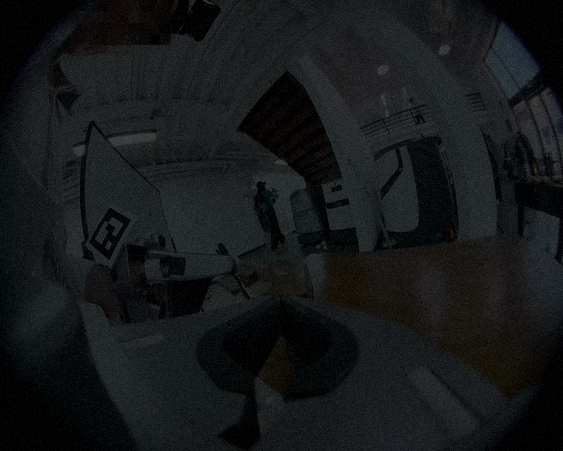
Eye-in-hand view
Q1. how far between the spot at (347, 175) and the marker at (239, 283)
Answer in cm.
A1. 119.4 cm

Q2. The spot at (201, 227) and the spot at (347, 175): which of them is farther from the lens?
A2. The spot at (201, 227)

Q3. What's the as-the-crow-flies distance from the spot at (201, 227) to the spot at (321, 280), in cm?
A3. 297.1 cm

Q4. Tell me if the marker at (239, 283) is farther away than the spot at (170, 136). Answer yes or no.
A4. No

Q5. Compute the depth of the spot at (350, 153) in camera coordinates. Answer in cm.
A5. 107.7 cm

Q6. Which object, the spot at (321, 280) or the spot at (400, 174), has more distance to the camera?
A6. The spot at (400, 174)

